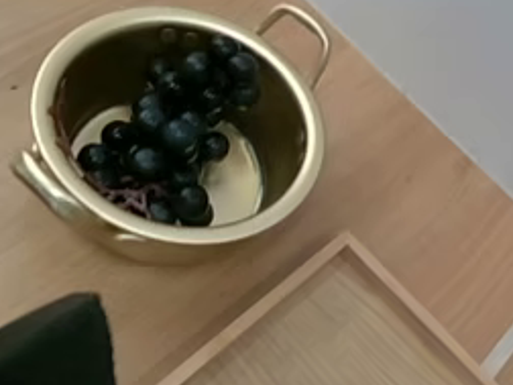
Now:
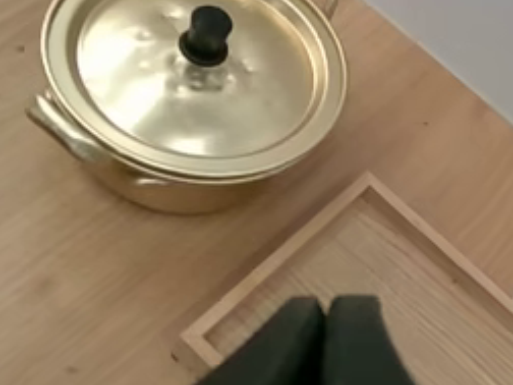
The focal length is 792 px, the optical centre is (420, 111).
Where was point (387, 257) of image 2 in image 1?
[360, 317]
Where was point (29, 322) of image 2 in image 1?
hidden
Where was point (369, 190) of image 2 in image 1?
[347, 249]
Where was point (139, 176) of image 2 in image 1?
[118, 232]
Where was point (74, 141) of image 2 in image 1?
[54, 199]
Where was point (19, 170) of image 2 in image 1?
[2, 212]
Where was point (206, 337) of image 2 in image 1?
out of view
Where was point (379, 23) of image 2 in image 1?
[371, 74]
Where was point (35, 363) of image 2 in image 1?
out of view
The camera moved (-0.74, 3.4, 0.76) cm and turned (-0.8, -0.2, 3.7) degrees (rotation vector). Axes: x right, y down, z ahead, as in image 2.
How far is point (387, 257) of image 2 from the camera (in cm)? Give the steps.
Match in image 1: (360, 317)
Lens distortion: small
Corrected for the turn = (360, 317) rotated by (0.8, 0.2, -3.7) degrees = (376, 309)
Parallax in y = 309 - 257 = 52 px
Pixels from centre = 309 - 111 = 198 px
Depth = (focal length × move down - pixels from centre × move ahead) / parallax = (792 × 3.4 - 198 × 0.76) / 52 = (2692.8 - 150.48) / 52 = 2542.32 / 52 = 48.9 cm
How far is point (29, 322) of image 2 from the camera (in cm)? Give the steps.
Match in image 1: hidden, so can't triangulate
Depth by eye ≈ 39.8 cm
